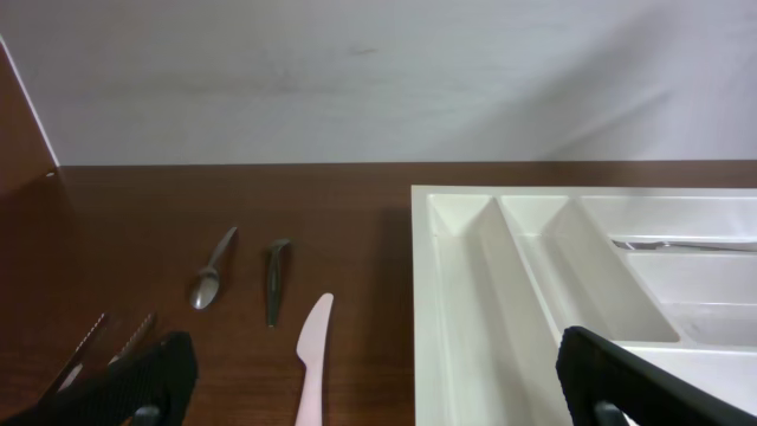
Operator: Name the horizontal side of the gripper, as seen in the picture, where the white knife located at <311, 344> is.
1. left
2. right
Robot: 1. left
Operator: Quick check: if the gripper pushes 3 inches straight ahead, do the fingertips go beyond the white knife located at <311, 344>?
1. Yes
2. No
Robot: 2. No
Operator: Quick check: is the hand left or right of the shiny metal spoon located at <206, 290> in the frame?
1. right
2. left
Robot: 1. right
